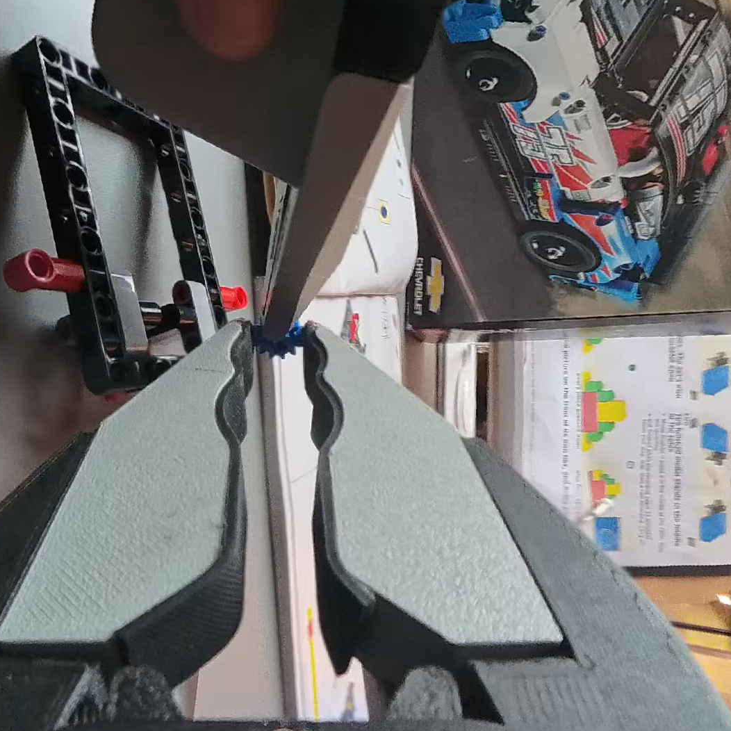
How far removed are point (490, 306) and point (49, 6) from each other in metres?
0.34

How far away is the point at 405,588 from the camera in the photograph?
0.07 metres

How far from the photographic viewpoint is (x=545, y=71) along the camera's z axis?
0.45 m

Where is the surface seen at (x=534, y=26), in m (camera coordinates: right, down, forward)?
(0.121, -0.255, 0.458)

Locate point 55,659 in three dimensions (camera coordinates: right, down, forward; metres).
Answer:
(-0.035, 0.033, 0.057)

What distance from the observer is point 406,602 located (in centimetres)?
6.9

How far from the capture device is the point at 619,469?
53.7cm

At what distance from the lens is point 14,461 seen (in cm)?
12.4

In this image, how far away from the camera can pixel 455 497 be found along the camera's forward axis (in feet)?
0.28

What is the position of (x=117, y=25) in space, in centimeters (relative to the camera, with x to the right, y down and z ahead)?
(-4.7, -6.3, 10.0)

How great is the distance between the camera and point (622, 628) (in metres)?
0.07

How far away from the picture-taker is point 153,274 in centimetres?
17.3

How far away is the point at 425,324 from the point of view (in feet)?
1.46
